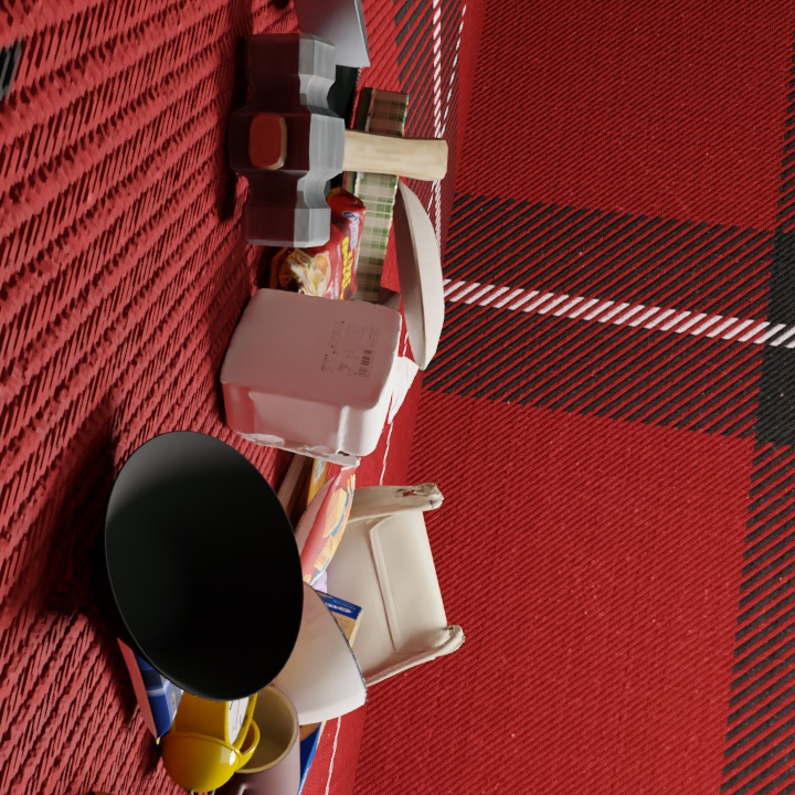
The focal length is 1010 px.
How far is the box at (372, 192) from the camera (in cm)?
94.1
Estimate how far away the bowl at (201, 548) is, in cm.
47.3
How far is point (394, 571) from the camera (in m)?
1.111
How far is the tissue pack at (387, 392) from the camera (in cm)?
110.6
